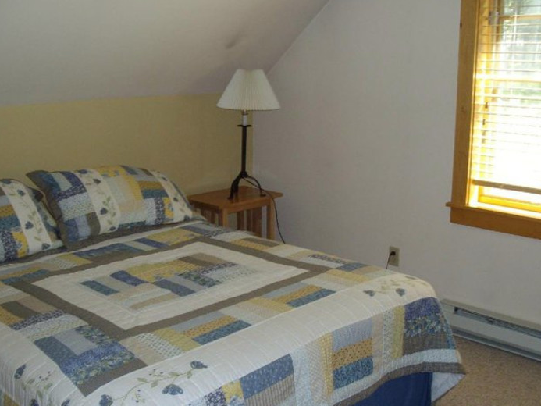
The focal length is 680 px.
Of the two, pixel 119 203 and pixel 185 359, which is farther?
pixel 119 203

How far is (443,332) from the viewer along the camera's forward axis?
2500mm

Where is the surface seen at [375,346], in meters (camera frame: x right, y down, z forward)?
(0.35, 0.49, 2.29)

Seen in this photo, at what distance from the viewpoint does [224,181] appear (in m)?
4.27

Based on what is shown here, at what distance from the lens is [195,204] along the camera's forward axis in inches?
154

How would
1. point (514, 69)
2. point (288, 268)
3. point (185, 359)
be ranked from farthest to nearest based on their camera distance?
1. point (514, 69)
2. point (288, 268)
3. point (185, 359)

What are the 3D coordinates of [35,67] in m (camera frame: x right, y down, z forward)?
(-1.06, -0.61, 3.09)

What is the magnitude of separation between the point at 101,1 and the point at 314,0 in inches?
52.1

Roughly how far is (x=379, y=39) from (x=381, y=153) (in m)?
0.62

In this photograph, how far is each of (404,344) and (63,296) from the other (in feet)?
3.98

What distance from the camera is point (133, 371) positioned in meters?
1.85

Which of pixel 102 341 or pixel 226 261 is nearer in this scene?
pixel 102 341

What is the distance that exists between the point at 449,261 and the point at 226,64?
1657mm

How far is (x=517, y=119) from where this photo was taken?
3.19 m

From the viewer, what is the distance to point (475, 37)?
3.22m

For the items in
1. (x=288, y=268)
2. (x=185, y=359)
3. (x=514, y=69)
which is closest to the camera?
(x=185, y=359)

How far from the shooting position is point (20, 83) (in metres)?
3.13

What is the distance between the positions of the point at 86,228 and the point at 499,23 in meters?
2.12

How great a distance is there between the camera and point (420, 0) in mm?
3431

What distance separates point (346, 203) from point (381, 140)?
461mm

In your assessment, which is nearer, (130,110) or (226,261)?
(226,261)

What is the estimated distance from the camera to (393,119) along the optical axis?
144 inches

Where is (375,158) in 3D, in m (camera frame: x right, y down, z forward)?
(0.59, -0.25, 3.79)
